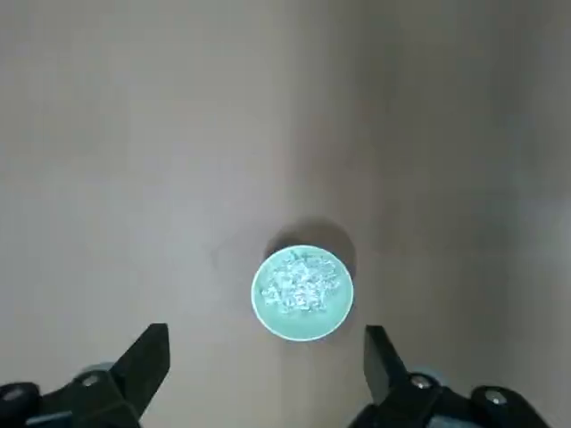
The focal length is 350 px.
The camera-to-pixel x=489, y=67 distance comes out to 17.9 inches.
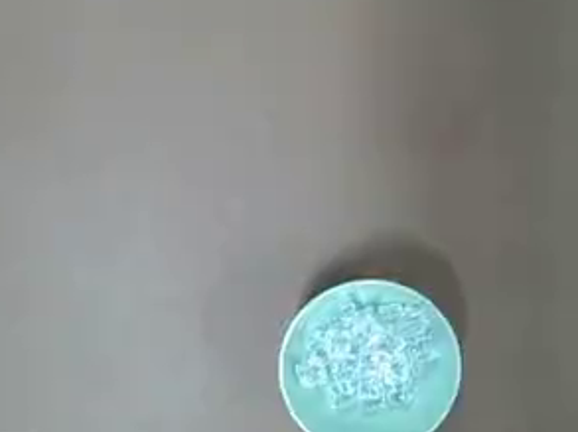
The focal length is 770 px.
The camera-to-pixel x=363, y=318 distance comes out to 23.5 inches.
